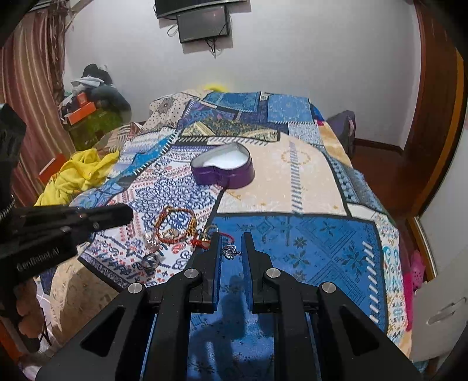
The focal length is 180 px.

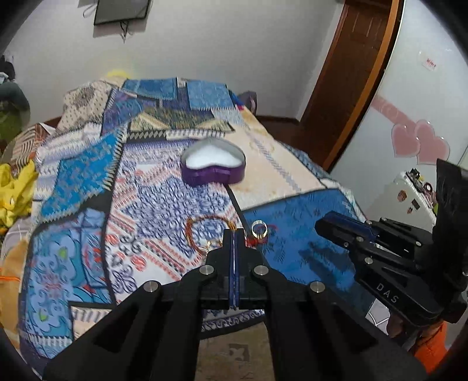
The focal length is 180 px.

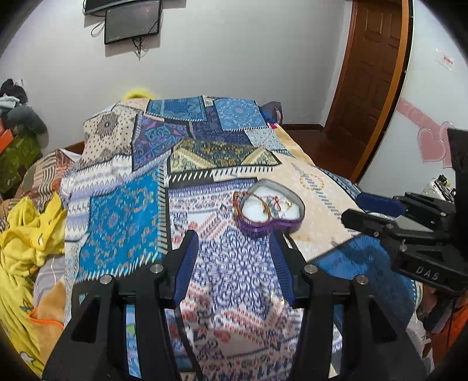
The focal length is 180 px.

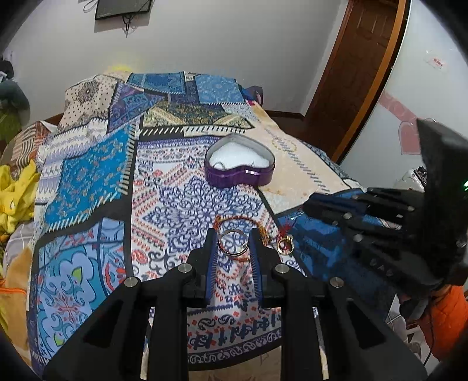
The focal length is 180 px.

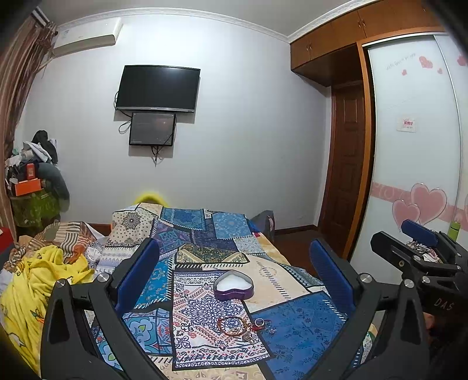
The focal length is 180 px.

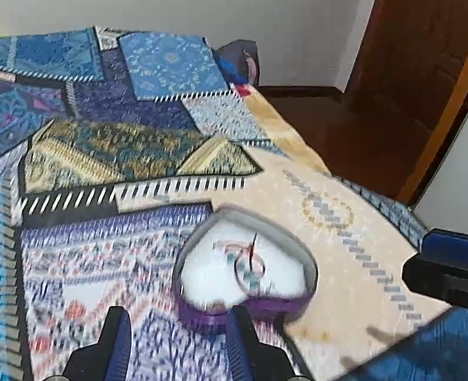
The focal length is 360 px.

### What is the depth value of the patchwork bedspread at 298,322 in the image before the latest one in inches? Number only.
11.1

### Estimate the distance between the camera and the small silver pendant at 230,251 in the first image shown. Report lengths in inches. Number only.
7.0

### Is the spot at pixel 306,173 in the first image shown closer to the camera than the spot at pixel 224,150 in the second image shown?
yes

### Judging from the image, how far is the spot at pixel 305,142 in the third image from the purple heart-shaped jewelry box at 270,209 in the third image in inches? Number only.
71.5

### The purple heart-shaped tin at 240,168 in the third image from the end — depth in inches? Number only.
9.3

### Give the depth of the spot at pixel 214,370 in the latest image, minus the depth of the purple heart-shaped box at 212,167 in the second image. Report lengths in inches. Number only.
-1.8

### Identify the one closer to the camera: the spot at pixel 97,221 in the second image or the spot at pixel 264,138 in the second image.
spot at pixel 97,221 in the second image

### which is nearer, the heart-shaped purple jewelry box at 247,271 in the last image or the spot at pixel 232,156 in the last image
heart-shaped purple jewelry box at 247,271 in the last image

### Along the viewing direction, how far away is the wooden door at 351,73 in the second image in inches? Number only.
49.5

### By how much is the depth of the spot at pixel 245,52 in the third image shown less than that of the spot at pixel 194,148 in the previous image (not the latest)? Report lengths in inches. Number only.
16.7

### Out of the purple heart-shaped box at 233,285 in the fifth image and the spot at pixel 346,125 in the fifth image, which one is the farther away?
spot at pixel 346,125 in the fifth image

